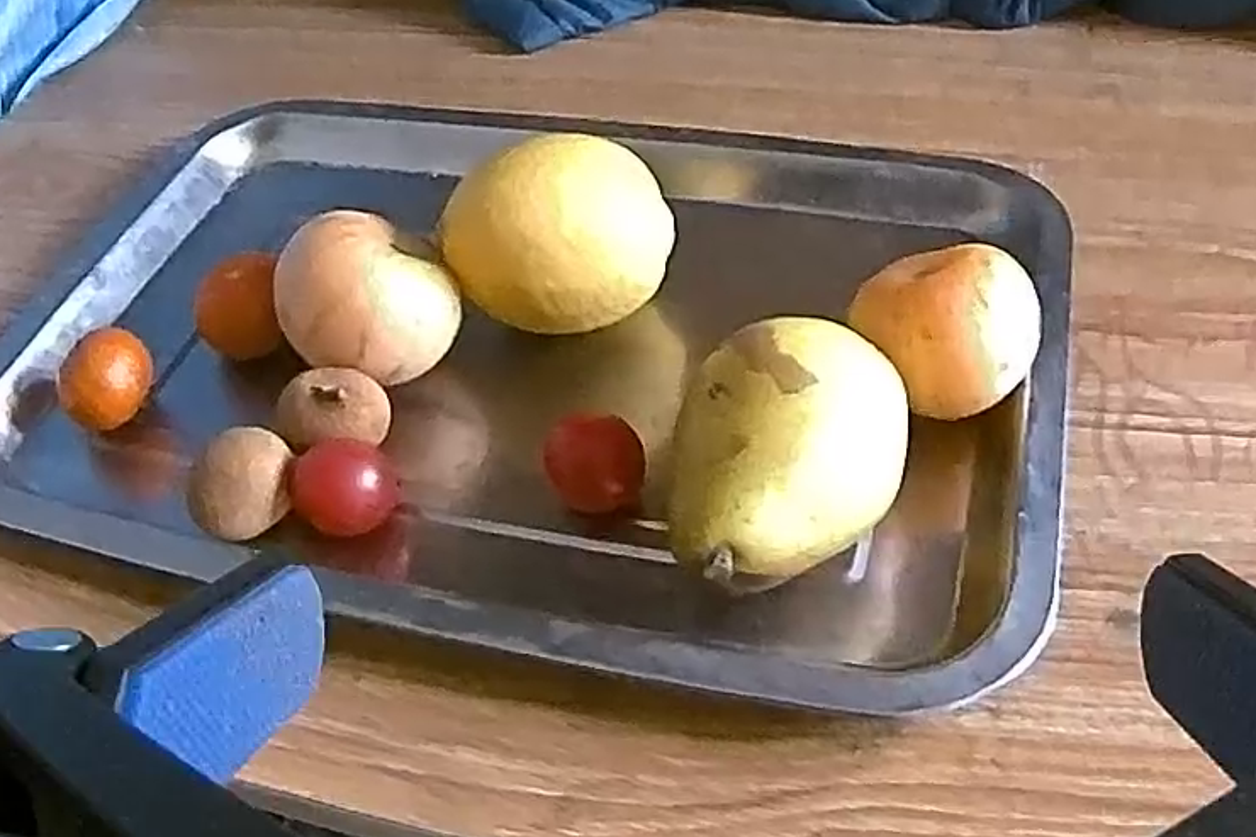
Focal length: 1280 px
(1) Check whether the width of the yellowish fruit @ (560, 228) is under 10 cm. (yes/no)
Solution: Yes.
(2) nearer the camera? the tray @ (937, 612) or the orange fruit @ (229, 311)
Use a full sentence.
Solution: For the tray @ (937, 612) versus the orange fruit @ (229, 311), closer to the camera is the tray.
